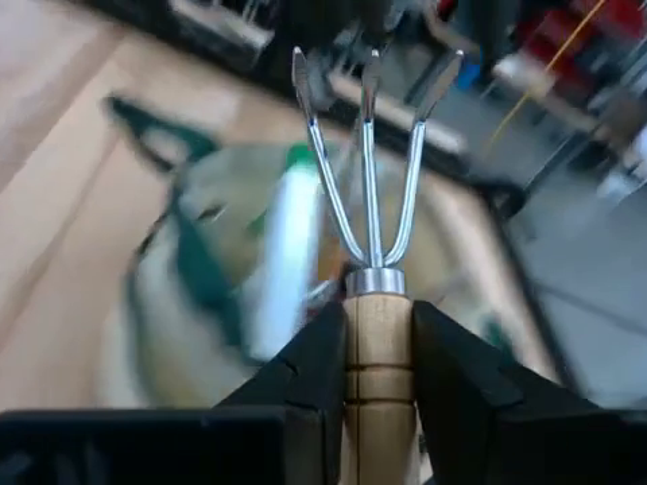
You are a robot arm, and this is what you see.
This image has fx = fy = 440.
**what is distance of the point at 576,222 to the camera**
3.344 meters

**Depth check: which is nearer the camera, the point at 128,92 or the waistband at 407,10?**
Waistband not found

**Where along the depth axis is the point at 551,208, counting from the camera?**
3.299 meters

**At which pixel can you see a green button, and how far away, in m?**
Not in this picture

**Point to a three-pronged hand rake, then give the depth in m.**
368,148, 0.119 meters

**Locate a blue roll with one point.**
Not in frame

